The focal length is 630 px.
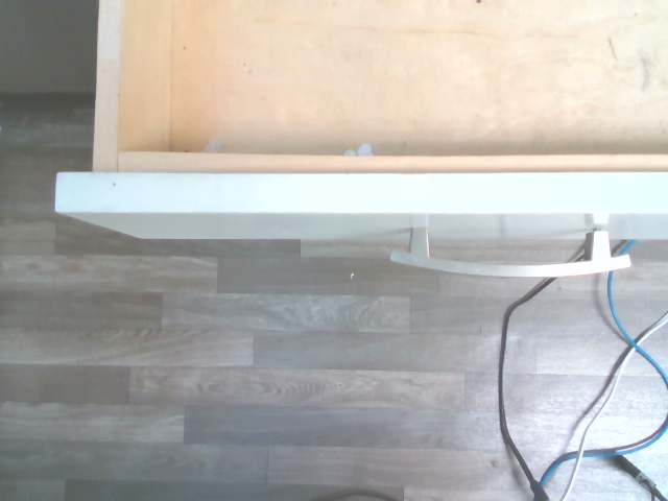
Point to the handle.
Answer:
(510, 270)

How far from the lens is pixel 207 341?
3.643 feet

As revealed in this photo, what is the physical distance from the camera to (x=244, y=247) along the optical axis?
111.9 cm

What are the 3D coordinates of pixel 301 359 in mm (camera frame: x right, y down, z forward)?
(-61, 199, 1103)

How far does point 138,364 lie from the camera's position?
3.654ft

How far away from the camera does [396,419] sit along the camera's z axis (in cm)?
109.1

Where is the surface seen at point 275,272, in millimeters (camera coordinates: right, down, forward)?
(-108, 48, 1114)

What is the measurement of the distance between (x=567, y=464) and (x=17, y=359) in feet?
3.166

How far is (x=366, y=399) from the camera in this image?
3.593 ft

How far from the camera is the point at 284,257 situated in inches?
43.93

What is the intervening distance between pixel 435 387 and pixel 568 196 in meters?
0.830

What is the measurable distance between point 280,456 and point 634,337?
2.093ft

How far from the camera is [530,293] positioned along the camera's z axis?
3.603 ft

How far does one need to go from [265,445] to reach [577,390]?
0.541 m

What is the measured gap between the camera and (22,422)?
111.7 cm

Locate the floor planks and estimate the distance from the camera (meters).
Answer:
[260, 387], 1.102 meters
